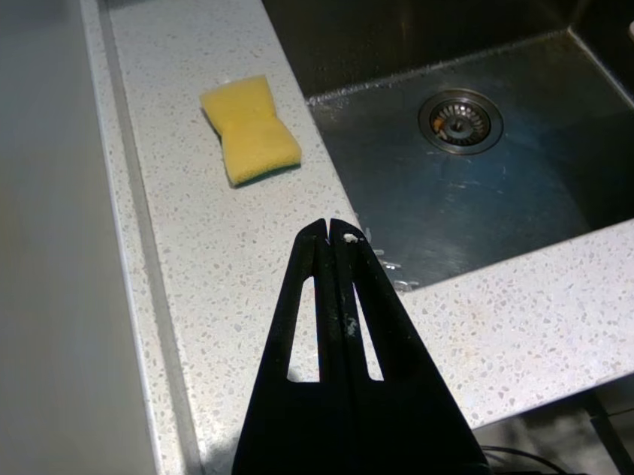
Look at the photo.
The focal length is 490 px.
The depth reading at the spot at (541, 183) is 66 cm.
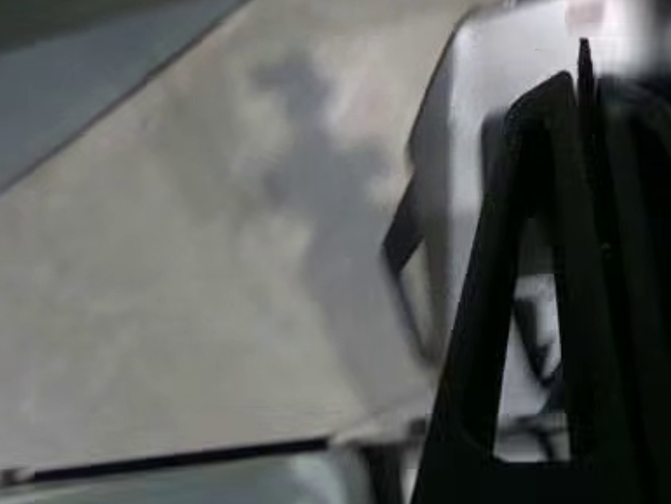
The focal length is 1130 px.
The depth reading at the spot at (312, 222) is 143 cm.
